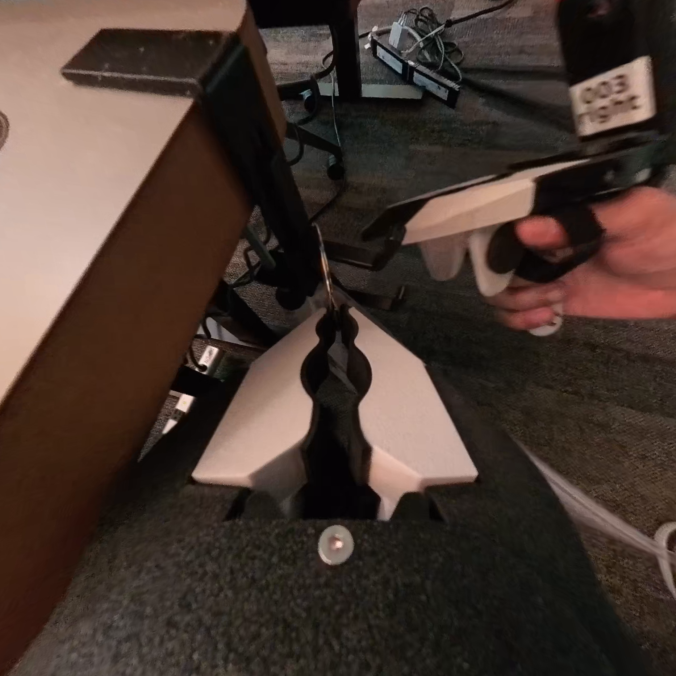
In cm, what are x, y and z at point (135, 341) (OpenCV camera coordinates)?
(-4.5, 0.1, 6.5)

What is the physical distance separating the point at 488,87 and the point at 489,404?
1.145 m

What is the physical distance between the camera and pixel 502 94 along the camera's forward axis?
3.417 ft

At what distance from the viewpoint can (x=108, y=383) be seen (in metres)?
0.061

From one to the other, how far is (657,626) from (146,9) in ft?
3.125

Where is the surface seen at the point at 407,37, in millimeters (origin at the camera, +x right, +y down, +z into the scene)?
(289, -1248, 1231)

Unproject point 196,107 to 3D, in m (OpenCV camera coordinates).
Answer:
(-0.032, -0.053, 0.068)

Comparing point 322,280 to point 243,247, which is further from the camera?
point 243,247

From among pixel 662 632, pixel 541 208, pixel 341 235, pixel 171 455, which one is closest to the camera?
pixel 171 455

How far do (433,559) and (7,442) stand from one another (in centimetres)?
7.1

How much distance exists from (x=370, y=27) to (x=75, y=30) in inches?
70.76

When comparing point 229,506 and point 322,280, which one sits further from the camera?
point 322,280

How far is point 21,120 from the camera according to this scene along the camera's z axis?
0.076 meters

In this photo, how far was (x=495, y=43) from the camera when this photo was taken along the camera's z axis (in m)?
1.148

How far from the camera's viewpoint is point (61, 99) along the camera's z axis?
7.6cm

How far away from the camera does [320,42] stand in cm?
132.6

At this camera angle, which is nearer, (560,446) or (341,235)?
(560,446)

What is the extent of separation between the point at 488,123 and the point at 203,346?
1.189 metres

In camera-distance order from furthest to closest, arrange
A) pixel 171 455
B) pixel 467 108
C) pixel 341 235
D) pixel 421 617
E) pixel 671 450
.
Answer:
1. pixel 467 108
2. pixel 341 235
3. pixel 671 450
4. pixel 171 455
5. pixel 421 617

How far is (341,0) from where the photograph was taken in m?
0.197

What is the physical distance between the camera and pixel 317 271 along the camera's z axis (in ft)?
0.458

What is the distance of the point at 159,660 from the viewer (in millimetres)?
38

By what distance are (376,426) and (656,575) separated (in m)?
0.836
